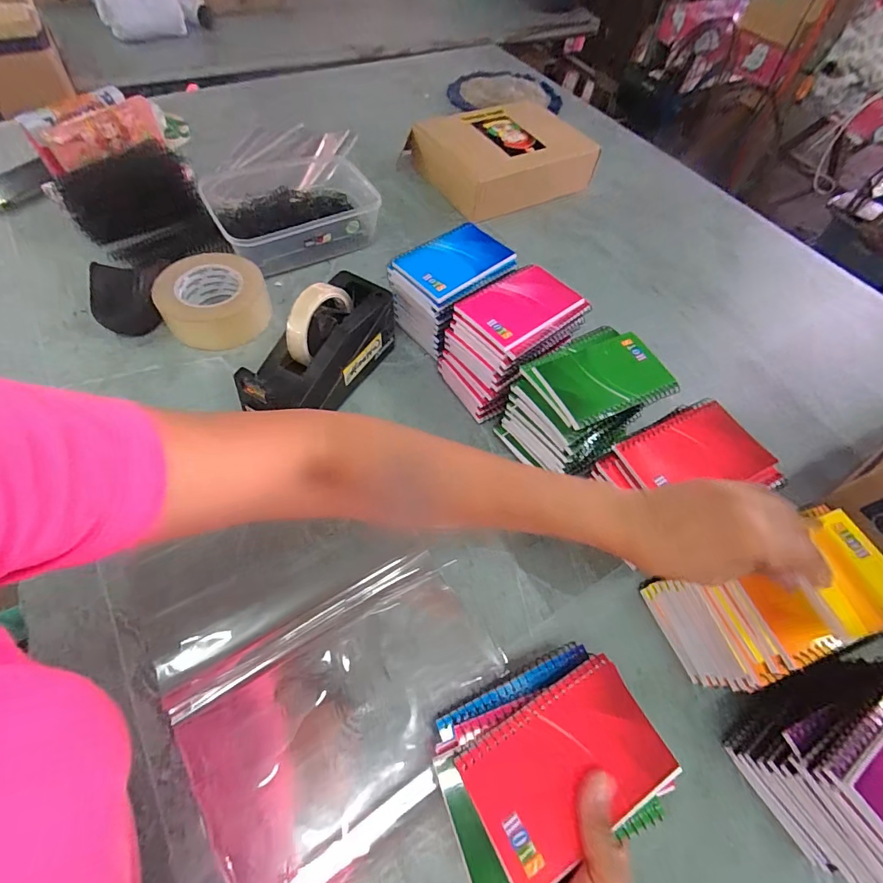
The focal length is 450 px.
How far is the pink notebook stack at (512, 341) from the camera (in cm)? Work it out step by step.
Edge pixels: (554, 276), (449, 389)
Physical size ≈ 18.2 cm
Size in pixels = sqrt((554 - 449)^2 + (389 - 276)^2) = 154 px
Depth = focal length * physical size / size in pixels = 450 * 18.2 / 154 = 53.2 cm
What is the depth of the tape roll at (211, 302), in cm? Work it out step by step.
Edge pixels: (152, 302), (271, 302)
Physical size ≈ 15.5 cm
Size in pixels = 271 - 152 = 119 px
Depth = focal length * physical size / size in pixels = 450 * 15.5 / 119 = 58.6 cm
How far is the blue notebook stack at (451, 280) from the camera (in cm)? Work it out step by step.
Edge pixels: (485, 231), (401, 328)
Physical size ≈ 16.4 cm
Size in pixels = sqrt((485 - 401)^2 + (328 - 231)^2) = 128 px
Depth = focal length * physical size / size in pixels = 450 * 16.4 / 128 = 57.7 cm
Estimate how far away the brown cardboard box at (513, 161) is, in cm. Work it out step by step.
Edge pixels: (425, 179), (583, 134)
Physical size ≈ 29.5 cm
Size in pixels = sqrt((583 - 425)^2 + (179 - 134)^2) = 164 px
Depth = focal length * physical size / size in pixels = 450 * 29.5 / 164 = 80.9 cm
